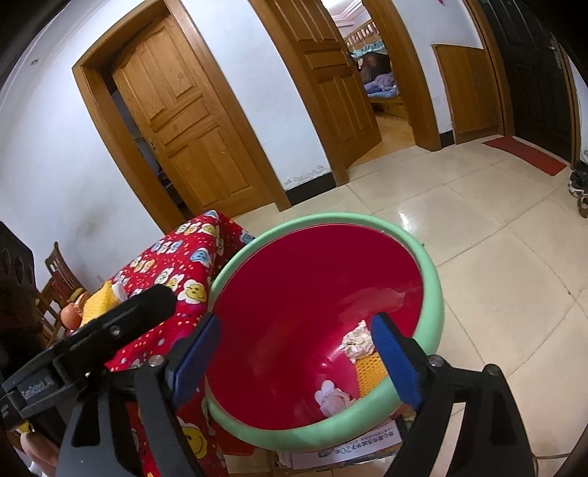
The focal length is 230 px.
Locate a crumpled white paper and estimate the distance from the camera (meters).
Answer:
(355,342), 0.349 meters

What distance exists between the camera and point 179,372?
66 mm

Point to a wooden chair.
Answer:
(58, 272)

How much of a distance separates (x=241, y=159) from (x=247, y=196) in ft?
1.04

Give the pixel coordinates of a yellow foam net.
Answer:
(368, 371)

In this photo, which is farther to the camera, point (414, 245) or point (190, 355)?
point (414, 245)

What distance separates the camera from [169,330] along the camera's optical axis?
18.7 cm

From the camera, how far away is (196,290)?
0.23 meters

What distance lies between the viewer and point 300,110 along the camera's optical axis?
3.952ft

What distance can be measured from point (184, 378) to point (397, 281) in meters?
0.23

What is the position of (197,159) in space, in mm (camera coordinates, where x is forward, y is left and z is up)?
(1562, 767, 764)

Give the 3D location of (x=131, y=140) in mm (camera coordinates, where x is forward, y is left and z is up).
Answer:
(1243, 1268, 891)

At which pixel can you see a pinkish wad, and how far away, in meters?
[332, 398], 0.287 meters

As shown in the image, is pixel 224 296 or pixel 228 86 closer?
pixel 224 296

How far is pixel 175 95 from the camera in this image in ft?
3.93

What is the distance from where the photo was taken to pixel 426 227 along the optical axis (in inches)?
35.53

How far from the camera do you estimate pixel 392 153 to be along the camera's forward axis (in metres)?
1.64

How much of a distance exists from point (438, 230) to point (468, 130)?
1.36 metres

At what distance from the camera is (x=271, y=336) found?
0.32 meters

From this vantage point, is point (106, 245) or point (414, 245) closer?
point (414, 245)

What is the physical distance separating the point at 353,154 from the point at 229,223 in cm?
164.5
